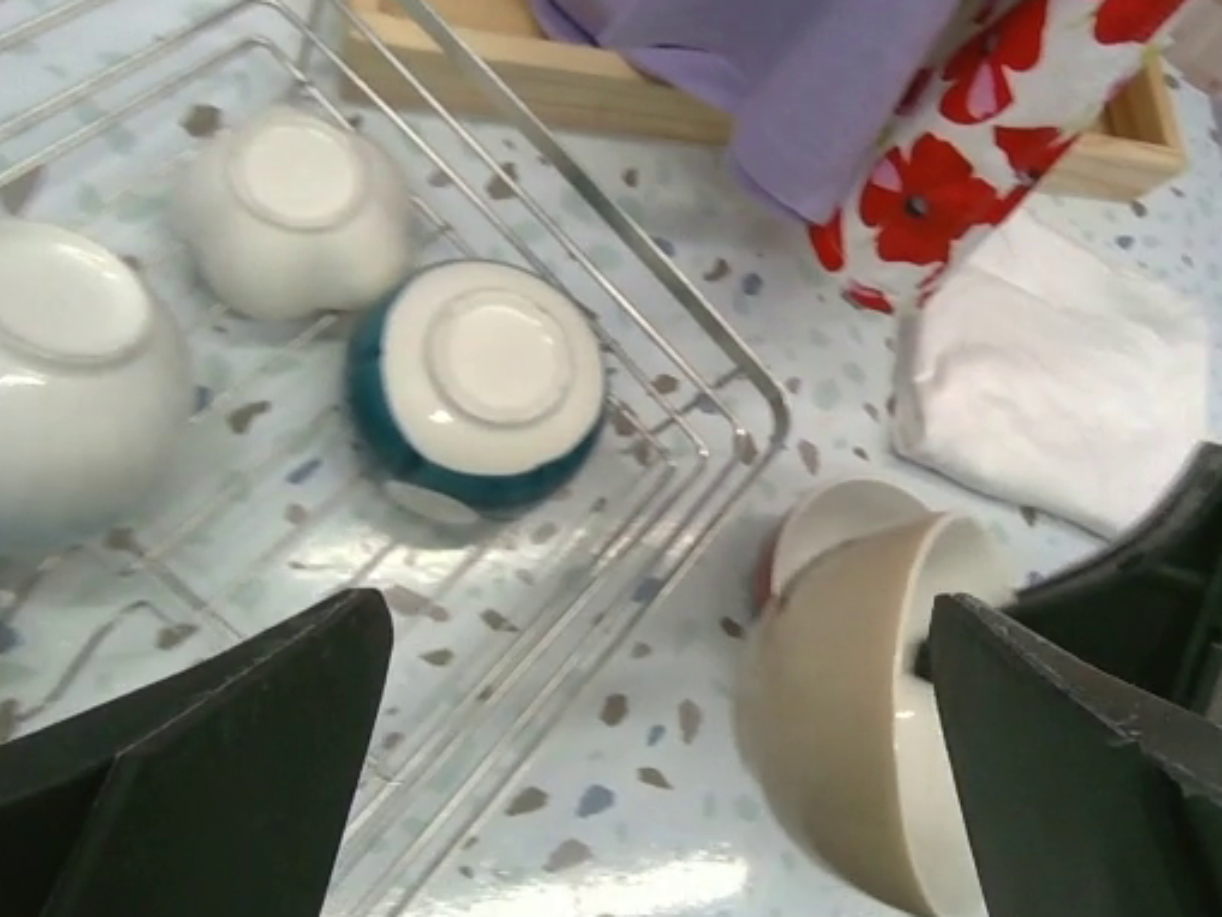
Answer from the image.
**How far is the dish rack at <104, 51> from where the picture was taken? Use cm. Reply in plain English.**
I'd estimate 41.7 centimeters.

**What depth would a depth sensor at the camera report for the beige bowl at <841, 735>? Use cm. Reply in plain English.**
Its depth is about 23.7 centimeters.

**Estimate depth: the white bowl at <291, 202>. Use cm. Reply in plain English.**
Roughly 37.1 centimeters.

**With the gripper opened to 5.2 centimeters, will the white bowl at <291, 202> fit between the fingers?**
nope

